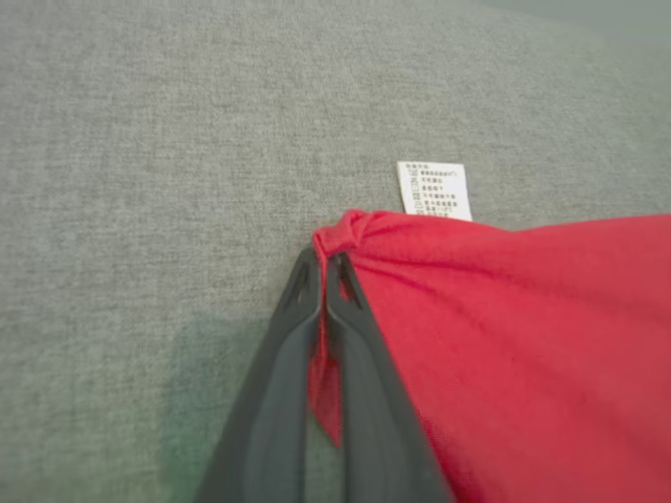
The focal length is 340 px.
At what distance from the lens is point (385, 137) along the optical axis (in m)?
0.12

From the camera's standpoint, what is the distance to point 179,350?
84 mm

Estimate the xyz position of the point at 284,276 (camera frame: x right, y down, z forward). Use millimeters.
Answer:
(-15, 7, 97)

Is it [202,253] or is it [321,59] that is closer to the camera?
[202,253]

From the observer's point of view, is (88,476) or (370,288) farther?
(370,288)

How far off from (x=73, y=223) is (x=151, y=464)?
0.210 feet

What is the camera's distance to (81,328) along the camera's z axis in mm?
79

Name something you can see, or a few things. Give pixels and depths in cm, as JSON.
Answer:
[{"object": "white care label", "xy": [433, 190], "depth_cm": 12.2}]

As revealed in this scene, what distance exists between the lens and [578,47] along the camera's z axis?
0.628ft

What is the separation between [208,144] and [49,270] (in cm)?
5.6

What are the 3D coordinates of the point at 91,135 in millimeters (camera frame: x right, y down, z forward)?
(-73, -35, 96)

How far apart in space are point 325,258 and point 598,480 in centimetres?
9.9

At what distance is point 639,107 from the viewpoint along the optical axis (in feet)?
0.60

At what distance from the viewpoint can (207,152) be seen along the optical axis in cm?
10.3

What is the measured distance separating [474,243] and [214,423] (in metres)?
0.09

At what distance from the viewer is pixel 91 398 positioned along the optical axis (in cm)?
7.6

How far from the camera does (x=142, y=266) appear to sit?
0.09 m
